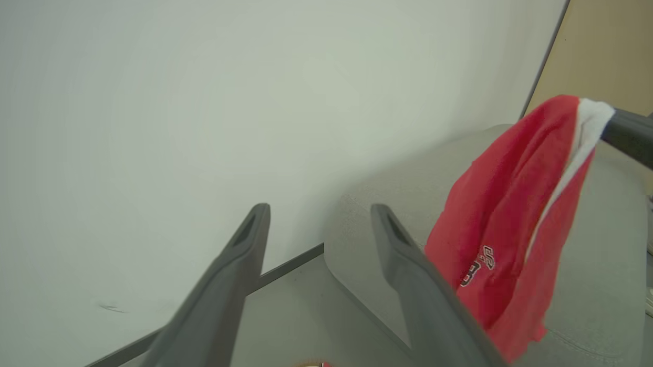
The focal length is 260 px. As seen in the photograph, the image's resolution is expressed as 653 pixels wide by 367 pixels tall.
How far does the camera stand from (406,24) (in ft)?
2.003

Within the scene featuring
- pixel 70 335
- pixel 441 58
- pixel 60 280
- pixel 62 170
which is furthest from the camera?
pixel 441 58

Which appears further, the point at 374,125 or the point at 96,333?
the point at 374,125

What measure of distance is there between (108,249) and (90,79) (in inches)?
10.77

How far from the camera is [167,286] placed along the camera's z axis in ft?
1.714

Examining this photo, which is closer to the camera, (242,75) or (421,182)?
(242,75)

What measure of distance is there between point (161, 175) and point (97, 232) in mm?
131

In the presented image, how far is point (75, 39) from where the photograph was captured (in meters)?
0.283

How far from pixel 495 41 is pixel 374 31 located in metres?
0.667

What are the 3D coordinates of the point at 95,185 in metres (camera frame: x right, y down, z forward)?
(-0.341, 0.003, 0.366)

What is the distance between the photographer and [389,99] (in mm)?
709

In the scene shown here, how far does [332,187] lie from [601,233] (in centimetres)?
56.0

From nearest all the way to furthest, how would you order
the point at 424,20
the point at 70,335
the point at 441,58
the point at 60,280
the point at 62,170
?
the point at 62,170, the point at 60,280, the point at 70,335, the point at 424,20, the point at 441,58

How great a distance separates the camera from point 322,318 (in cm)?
65.5

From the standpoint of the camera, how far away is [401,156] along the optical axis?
2.915 feet

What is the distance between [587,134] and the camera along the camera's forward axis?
6.24 inches

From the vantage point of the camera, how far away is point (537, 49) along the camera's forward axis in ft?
3.670

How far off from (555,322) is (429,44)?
27.20 inches

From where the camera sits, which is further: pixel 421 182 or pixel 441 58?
pixel 441 58

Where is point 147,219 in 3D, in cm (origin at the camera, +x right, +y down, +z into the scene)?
(-31.0, 6.2, 43.7)

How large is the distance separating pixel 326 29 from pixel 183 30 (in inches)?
10.31

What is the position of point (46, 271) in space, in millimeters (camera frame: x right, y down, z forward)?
(-430, 135, 368)

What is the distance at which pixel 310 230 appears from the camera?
0.749m
